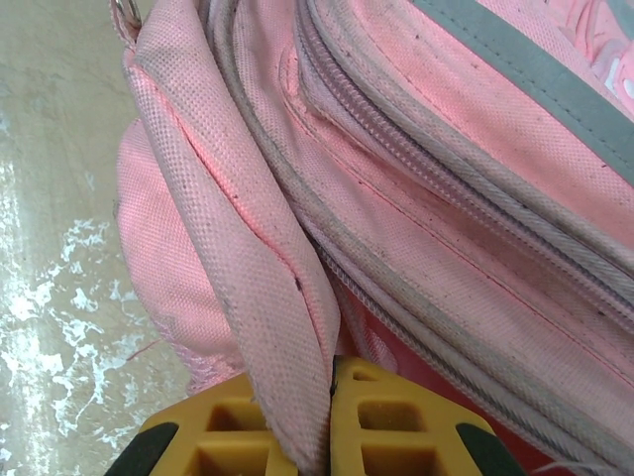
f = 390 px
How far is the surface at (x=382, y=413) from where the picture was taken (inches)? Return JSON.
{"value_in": 2.8}
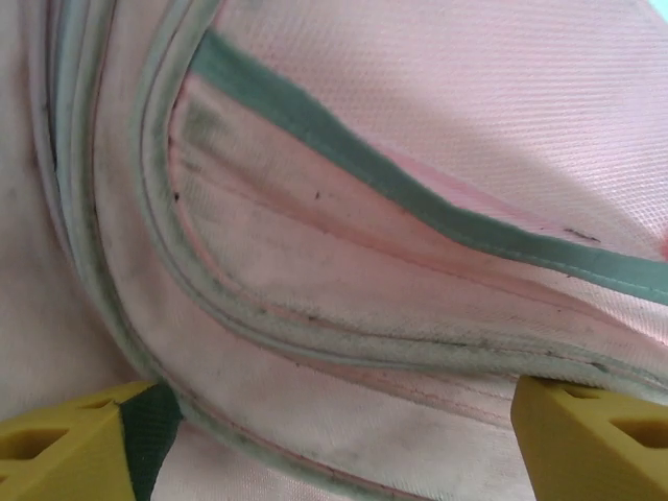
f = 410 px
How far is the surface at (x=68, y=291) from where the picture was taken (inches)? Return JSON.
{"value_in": 3.8}
